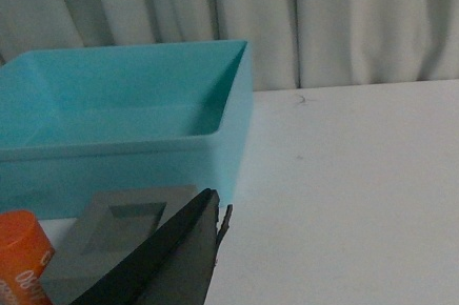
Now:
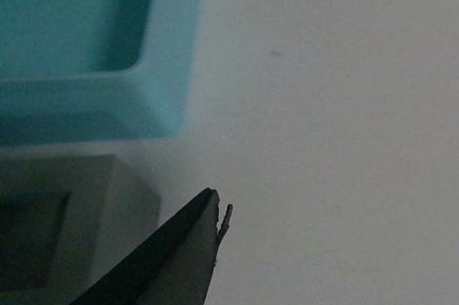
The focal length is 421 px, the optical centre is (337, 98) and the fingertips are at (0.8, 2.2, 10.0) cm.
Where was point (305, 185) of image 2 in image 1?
[320, 235]
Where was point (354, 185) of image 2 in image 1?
[357, 234]
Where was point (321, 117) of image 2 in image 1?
[332, 193]
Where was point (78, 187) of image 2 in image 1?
[171, 200]
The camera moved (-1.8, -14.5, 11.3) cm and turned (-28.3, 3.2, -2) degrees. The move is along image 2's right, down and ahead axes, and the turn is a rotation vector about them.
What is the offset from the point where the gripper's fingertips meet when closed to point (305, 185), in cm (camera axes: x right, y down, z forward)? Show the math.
Same point in image 1: (320, 235)
Lens distortion: small
Corrected for the turn = (320, 235) rotated by (28.3, -3.2, 2) degrees = (296, 21)
Shift in y = 21 − 185 = -164 px
Pixels from centre = 21 − 98 = -77 px
Depth = (focal length × move down − pixels from centre × move ahead) ÷ shift = (421 × (-14.5) − (-77) × 11.3) ÷ (-164) = (-6104.5 − (-870.1)) ÷ (-164) = -5234.4 ÷ (-164) = 31.9 cm
Right of the camera = (x − centre x) × depth ÷ focal length = (305 − 337) × 31.9 ÷ 421 = -2.4 cm
Down from the camera = (y − centre y) × depth ÷ focal length = (185 − 98) × 31.9 ÷ 421 = 6.6 cm
From the fingertips = (right, down, depth) − fingertips = (-2.4, 6.6, 31.9) − (0.8, 2.2, 10.0) = (-3.2, 4.4, 21.9) cm
Between the fingers? no
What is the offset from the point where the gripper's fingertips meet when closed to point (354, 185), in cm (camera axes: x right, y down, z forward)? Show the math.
Same point in image 1: (357, 234)
Lens distortion: small
Corrected for the turn = (357, 234) rotated by (28.3, -3.2, 2) degrees = (332, 21)
Shift in y = 21 − 185 = -164 px
Pixels from centre = 21 − 98 = -77 px
Depth = (focal length × move down − pixels from centre × move ahead) ÷ shift = (421 × (-14.5) − (-77) × 11.3) ÷ (-164) = (-6104.5 − (-870.1)) ÷ (-164) = -5234.4 ÷ (-164) = 31.9 cm
Right of the camera = (x − centre x) × depth ÷ focal length = (354 − 337) × 31.9 ÷ 421 = 1.3 cm
Down from the camera = (y − centre y) × depth ÷ focal length = (185 − 98) × 31.9 ÷ 421 = 6.6 cm
From the fingertips = (right, down, depth) − fingertips = (1.3, 6.6, 31.9) − (0.8, 2.2, 10.0) = (0.5, 4.4, 21.9) cm
Between the fingers? no
